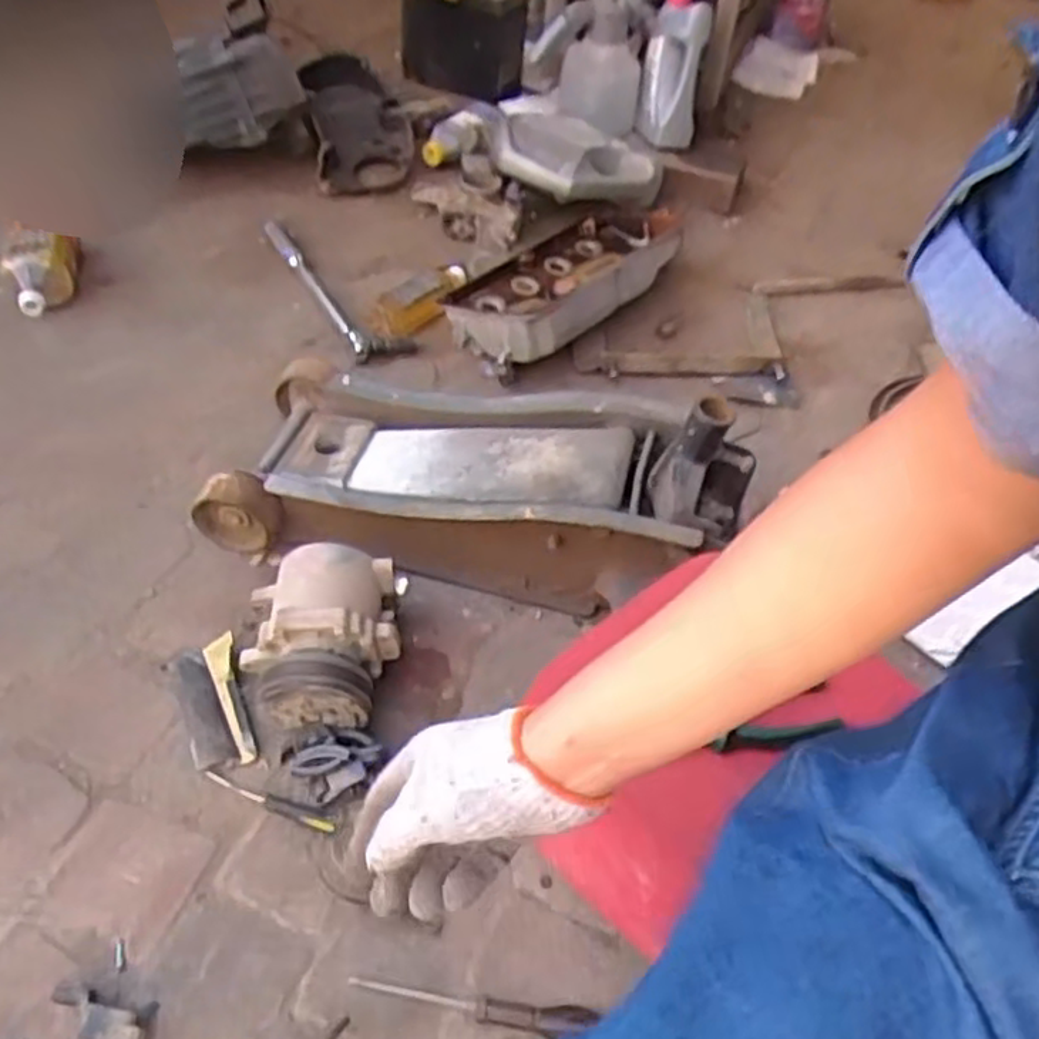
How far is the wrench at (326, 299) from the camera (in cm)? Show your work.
Opposite edges: (264, 225), (409, 354)
Physical size parallel to the image plane ≈ 28.6 cm
Apparent size = √((409 − 264)² + (354 − 225)²) = 194 px
Focal length ≈ 910 px
Distance from the camera = focal length × physical size ÷ apparent size = 910 × 28.6 ÷ 194 = 134.2 cm
